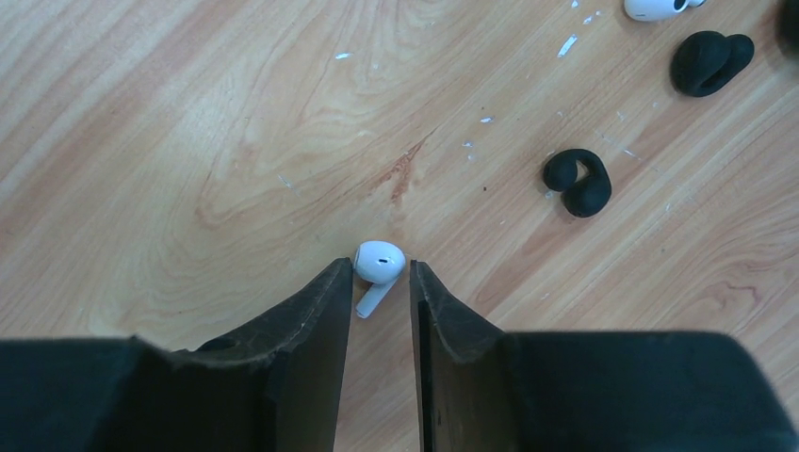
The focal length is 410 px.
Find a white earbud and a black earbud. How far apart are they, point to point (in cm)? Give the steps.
White earbud: at (378, 264), depth: about 14.7 cm
Black earbud: at (586, 192), depth: about 14.8 cm
Gap in the image plane: about 8.1 cm
Depth gap = 14.8 - 14.7 = 0.1 cm
Straight-line distance = sqrt(gap in the image plane^2 + depth gap^2) = sqrt(8.1^2 + 0.1^2) = 8.1 cm
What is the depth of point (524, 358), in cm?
3.3
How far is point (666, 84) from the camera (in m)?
0.153
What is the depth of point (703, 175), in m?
0.168
